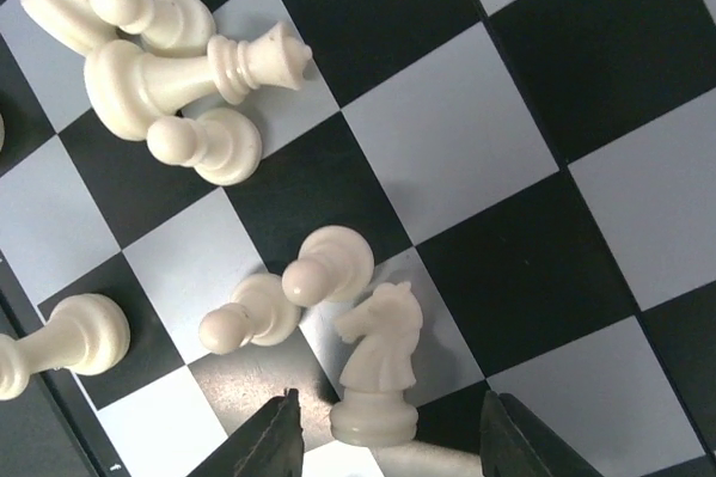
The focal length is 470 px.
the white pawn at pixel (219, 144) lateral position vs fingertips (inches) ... left by 1.3
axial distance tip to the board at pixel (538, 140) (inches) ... 0.7
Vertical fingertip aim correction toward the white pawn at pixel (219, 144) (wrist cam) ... up
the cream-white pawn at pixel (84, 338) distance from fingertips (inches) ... 2.8
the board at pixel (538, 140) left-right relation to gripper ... right
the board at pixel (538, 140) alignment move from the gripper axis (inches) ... right by 1.1, up by 2.1
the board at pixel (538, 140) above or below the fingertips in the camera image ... above
